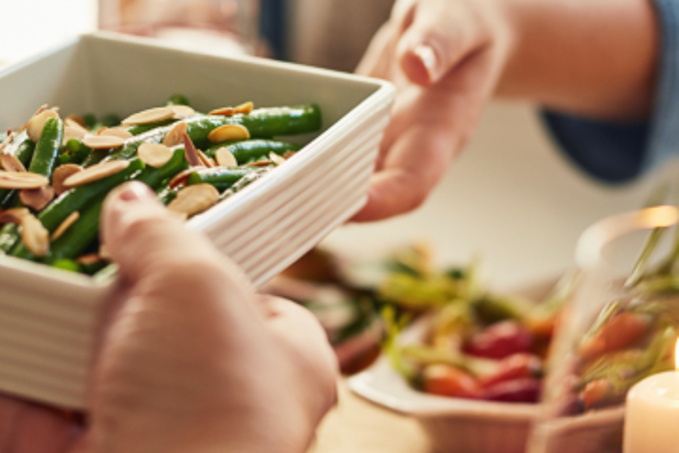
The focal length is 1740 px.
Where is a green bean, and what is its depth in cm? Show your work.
Position in the image: (215, 121)
Opposite edges: (85, 161), (321, 114)
Size in the image = √((321 − 85)² + (161 − 114)²) = 241 px
Actual size ≈ 9.8 cm
Distance = focal length × actual size / size in the image = 1740 × 9.8 / 241 = 70.8 cm
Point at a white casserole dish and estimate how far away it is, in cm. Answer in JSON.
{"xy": [21, 295], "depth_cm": 55.5}
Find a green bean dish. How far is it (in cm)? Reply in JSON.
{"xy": [82, 170], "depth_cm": 63.6}
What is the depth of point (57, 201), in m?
0.623
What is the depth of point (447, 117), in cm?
84.4
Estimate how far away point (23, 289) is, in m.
0.554
